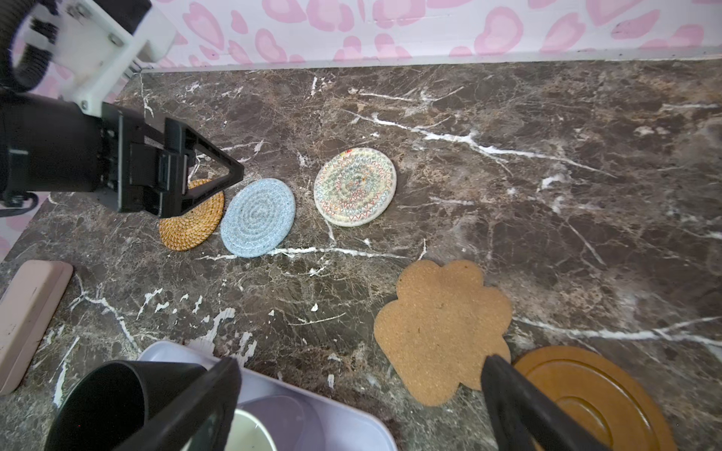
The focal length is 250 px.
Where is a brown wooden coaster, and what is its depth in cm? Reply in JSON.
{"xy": [440, 329], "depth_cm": 23.7}
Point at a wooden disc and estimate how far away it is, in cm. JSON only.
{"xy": [184, 230], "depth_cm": 35.9}
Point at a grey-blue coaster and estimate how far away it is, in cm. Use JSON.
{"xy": [257, 223], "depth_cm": 33.1}
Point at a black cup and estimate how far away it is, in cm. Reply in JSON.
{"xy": [119, 397], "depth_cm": 21.4}
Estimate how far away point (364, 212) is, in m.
0.298
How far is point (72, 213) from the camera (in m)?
0.442
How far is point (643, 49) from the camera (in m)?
0.307
